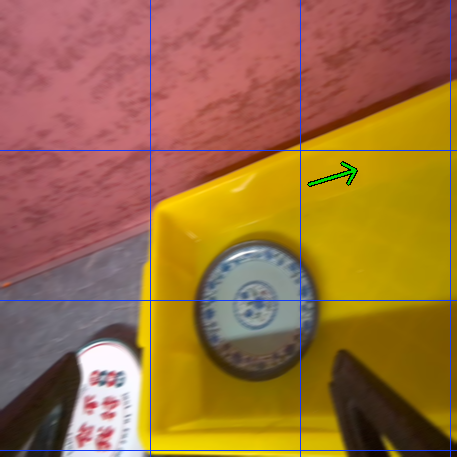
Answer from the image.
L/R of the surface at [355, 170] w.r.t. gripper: Right.
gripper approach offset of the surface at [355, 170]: 9 inches.
